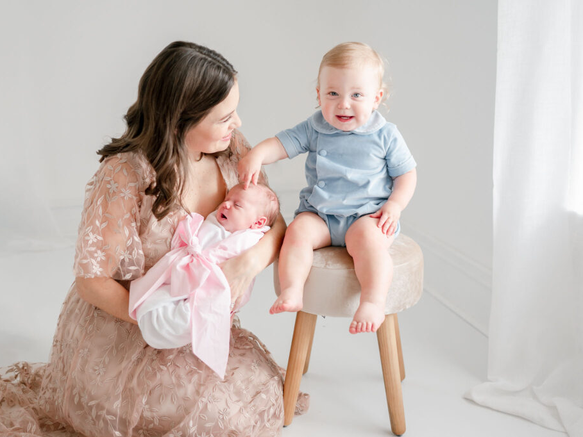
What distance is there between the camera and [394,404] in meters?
1.83

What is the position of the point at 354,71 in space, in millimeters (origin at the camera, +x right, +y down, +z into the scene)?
(164, -384, 1654)

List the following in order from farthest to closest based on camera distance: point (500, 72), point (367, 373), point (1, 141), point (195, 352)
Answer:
point (1, 141) → point (367, 373) → point (500, 72) → point (195, 352)

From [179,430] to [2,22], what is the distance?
2.14 m

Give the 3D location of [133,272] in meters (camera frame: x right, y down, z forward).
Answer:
(-0.41, 0.14, 1.61)

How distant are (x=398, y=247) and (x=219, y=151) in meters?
0.58

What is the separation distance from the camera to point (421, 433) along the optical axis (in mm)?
1888

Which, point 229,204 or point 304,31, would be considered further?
point 304,31

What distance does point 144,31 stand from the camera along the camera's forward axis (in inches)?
123

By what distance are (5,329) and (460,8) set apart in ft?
7.03

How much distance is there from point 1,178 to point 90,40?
80 centimetres

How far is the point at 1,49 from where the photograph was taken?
9.36 feet

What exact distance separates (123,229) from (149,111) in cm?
30

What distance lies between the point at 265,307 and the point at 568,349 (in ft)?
3.86

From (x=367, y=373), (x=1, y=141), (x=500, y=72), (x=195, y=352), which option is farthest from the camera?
(x=1, y=141)

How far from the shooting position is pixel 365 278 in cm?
161

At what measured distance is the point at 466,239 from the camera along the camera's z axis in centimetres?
259

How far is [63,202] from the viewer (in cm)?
331

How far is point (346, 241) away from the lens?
68.7 inches

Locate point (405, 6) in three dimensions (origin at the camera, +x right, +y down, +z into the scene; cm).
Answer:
(51, -95, 284)

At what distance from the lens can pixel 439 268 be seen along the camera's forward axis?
276 centimetres

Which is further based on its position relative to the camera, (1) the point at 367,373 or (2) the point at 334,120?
(1) the point at 367,373

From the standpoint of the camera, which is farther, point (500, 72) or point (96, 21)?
point (96, 21)
